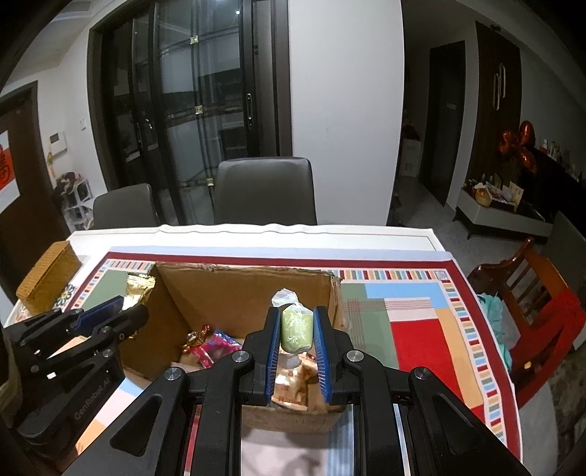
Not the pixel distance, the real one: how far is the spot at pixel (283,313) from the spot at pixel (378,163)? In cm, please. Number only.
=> 124.2
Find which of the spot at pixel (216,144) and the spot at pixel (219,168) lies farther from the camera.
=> spot at pixel (216,144)
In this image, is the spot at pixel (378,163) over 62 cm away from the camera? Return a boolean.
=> true
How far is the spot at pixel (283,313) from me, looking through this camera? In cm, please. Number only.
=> 12.0
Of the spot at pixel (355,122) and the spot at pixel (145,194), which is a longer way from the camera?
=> spot at pixel (355,122)
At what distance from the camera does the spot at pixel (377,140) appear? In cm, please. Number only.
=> 105.9
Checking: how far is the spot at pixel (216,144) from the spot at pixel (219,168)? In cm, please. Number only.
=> 62.9
